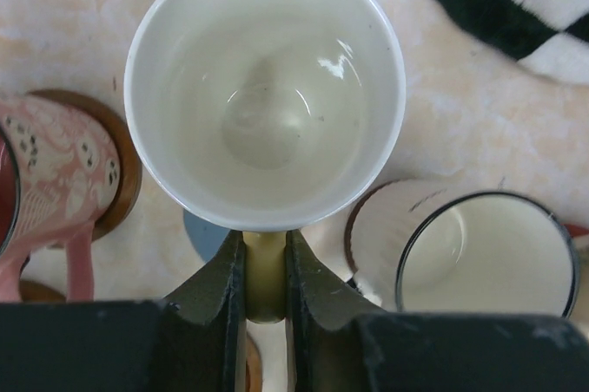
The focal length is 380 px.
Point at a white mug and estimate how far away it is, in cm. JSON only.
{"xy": [265, 79], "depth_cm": 14.5}
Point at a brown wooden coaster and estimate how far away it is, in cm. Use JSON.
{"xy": [114, 127], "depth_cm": 25.5}
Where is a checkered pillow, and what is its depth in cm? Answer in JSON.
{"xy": [552, 18], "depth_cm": 21.0}
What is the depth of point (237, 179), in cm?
13.8
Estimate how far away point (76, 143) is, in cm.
19.4
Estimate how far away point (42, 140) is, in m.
0.161
